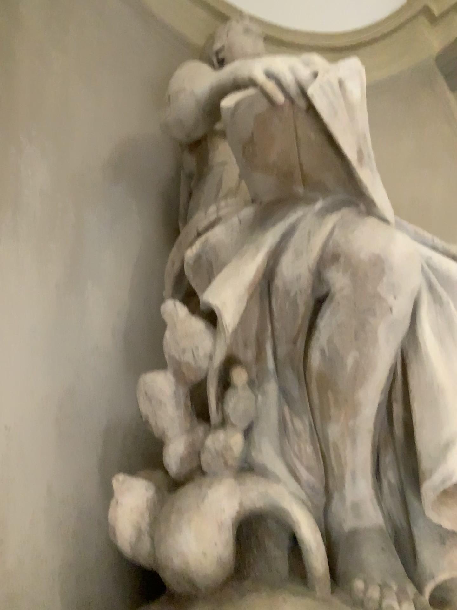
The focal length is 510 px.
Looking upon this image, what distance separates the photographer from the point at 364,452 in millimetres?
1507

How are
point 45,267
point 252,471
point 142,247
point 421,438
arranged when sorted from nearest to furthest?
point 421,438 < point 252,471 < point 45,267 < point 142,247

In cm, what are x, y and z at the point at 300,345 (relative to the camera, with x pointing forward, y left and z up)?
(150, -21, -12)

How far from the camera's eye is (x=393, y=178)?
11.9ft

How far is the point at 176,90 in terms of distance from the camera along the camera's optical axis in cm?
204

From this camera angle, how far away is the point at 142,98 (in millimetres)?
3020

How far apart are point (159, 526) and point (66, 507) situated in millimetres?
446

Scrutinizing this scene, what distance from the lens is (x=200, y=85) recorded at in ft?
6.76

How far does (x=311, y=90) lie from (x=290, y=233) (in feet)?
1.28

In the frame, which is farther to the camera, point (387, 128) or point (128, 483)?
point (387, 128)

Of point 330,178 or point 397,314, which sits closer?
point 397,314

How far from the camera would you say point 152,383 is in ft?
5.10

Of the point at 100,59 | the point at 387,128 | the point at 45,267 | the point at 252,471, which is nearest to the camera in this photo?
the point at 252,471

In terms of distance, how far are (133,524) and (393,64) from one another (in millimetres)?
3981

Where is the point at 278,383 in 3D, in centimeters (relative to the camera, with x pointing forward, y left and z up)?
(155, -15, -24)

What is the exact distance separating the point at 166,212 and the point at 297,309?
1465 millimetres

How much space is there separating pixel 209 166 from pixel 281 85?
2.63 feet

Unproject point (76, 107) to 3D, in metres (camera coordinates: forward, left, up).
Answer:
(2.36, 0.71, 0.90)

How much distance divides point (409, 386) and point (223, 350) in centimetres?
52

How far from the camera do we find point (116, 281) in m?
2.25

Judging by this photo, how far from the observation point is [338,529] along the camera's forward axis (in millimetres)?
1532

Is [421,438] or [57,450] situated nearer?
[421,438]

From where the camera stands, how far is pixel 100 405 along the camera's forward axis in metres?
1.94
